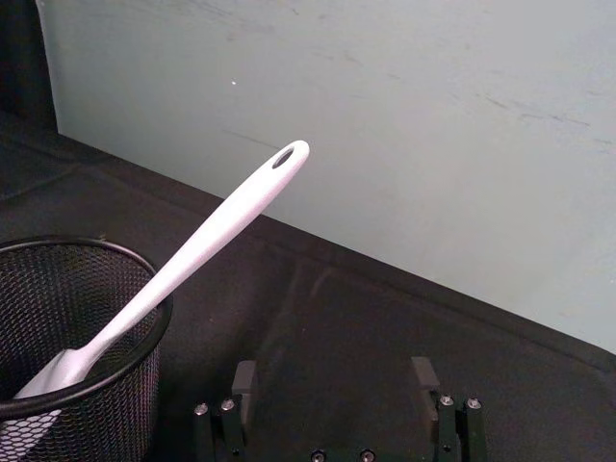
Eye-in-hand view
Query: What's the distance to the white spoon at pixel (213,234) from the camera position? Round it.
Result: 15 centimetres
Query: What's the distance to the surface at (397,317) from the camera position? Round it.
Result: 34 centimetres
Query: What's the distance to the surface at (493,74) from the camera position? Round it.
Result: 55 centimetres
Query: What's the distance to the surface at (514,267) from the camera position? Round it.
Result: 69 centimetres
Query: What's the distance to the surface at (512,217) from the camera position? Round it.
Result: 64 centimetres
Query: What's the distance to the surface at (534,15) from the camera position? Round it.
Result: 50 centimetres
